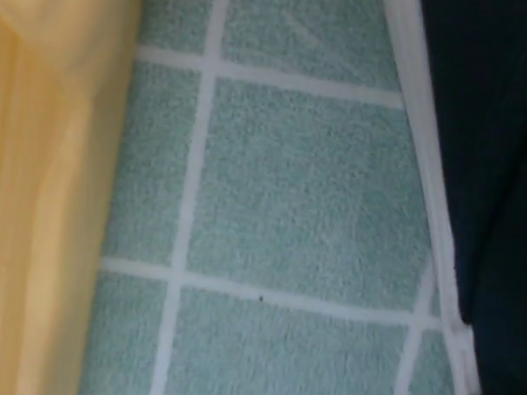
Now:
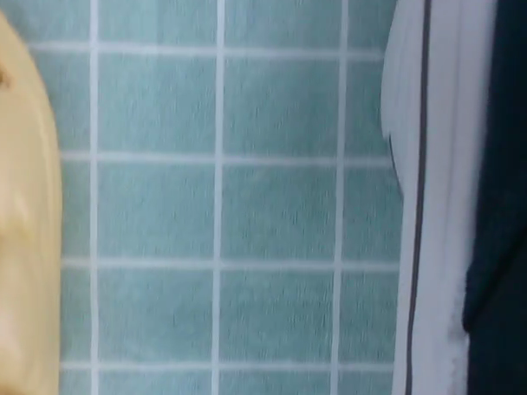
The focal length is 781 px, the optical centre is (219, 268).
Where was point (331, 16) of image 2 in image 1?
out of view
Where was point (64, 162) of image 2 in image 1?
out of view
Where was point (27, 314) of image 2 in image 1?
out of view
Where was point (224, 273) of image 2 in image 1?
out of view
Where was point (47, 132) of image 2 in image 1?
out of view
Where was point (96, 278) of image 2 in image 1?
out of view
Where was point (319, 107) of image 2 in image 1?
out of view
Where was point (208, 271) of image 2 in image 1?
out of view
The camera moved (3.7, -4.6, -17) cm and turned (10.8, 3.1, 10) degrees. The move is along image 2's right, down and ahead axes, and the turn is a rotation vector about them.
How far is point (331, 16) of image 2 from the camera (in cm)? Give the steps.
In image 1: out of view, so can't triangulate
Estimated depth ≈ 30.5 cm
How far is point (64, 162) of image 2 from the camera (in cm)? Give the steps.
In image 1: out of view, so can't triangulate
Estimated depth ≈ 30.4 cm
